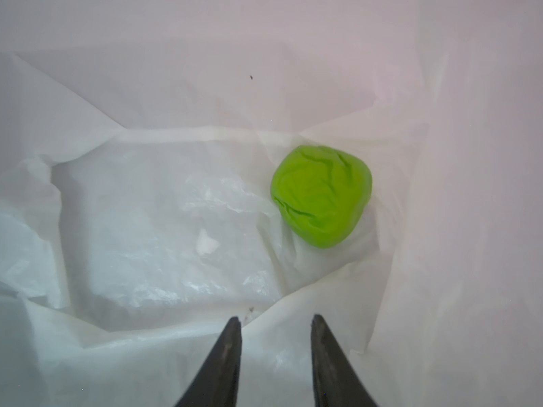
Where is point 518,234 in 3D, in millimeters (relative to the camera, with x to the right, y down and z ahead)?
(248, 29, 225)

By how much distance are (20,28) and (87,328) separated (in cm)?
31.5

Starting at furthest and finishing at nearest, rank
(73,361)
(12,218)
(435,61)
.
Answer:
(435,61) > (12,218) > (73,361)

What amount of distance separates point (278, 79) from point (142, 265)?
0.23 metres

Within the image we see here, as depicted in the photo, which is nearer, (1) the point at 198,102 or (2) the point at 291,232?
(2) the point at 291,232

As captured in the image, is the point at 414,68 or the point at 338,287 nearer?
the point at 338,287

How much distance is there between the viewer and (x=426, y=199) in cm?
23.0

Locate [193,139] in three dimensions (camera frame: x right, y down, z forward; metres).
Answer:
(-0.078, -0.060, 0.228)

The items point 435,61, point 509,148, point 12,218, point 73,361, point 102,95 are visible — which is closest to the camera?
point 73,361

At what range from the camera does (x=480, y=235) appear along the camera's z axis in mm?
222

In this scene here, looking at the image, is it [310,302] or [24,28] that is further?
[24,28]

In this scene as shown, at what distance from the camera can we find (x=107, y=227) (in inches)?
7.59

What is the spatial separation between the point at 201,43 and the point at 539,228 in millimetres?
416

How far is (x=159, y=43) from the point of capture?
0.27 metres

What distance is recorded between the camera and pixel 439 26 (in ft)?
0.90

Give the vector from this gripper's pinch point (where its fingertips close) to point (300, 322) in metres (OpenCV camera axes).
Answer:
(0.023, 0.040, 0.088)

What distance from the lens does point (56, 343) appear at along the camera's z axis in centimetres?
16.4

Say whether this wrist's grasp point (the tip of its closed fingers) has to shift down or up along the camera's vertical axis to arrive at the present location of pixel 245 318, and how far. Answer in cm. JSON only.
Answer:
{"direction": "down", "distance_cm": 3.6}

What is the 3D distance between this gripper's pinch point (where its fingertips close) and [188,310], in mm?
109

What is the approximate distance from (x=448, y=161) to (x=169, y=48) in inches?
13.40

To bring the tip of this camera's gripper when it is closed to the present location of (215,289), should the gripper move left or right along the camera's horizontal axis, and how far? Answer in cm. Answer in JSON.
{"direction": "left", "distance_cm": 4.5}

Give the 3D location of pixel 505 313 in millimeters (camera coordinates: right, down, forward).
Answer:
(201, 89, 194)

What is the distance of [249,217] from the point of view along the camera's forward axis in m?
0.21

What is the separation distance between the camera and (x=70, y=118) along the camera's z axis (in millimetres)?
223

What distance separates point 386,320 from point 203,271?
0.15 m

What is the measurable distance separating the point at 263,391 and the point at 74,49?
0.36 m

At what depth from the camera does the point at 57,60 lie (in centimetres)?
24.4
